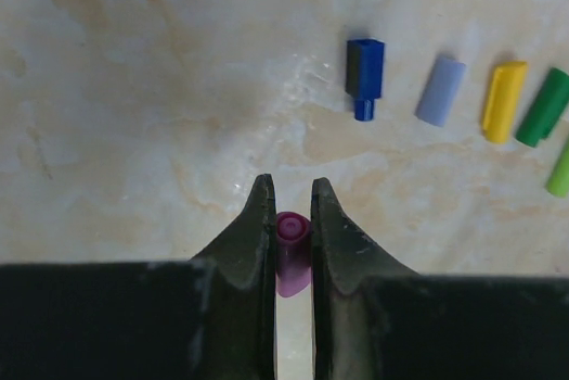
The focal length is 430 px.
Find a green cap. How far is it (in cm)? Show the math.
Location: (558, 87)
Endpoints: (527, 144), (566, 74)
Size in the image = √((566 − 527)² + (144 − 74)²) = 80 px
Physical size ≈ 4.0 cm
Distance from the camera = focal length × physical size ÷ size in the image = 430 × 4.0 ÷ 80 = 21.5 cm
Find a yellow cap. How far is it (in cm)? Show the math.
Location: (508, 76)
Endpoints: (491, 142), (512, 62)
Size in the image = √((512 − 491)² + (142 − 62)²) = 83 px
Physical size ≈ 4.1 cm
Distance from the camera = focal length × physical size ÷ size in the image = 430 × 4.1 ÷ 83 = 21.2 cm
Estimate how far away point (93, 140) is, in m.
0.16
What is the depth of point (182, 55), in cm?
15.5
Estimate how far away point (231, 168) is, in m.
0.18
